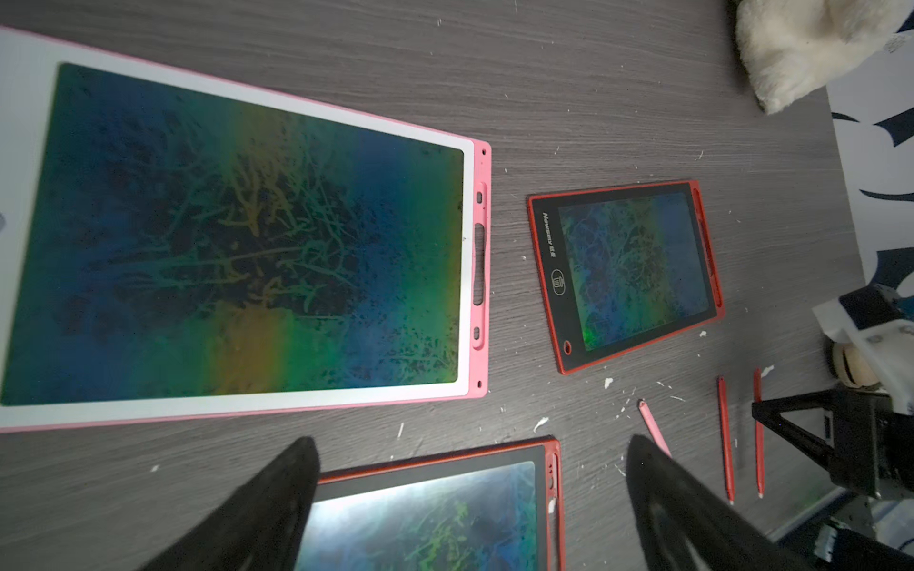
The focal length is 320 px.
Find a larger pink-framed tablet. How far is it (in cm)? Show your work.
Position in the image: (243, 264)
Edges: (245, 85), (245, 413)
Apparent span = 413 - 85 = 328 px
Actual span ≈ 19.0 cm
Distance = focal length · actual span / apparent span = 320 · 19.0 / 328 = 18.5 cm
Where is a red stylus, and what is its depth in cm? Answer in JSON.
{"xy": [721, 385], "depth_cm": 33.2}
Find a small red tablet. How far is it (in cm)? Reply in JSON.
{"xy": [623, 252], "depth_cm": 30.4}
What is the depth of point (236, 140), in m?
0.20
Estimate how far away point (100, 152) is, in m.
0.17
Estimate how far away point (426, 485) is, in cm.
21.7
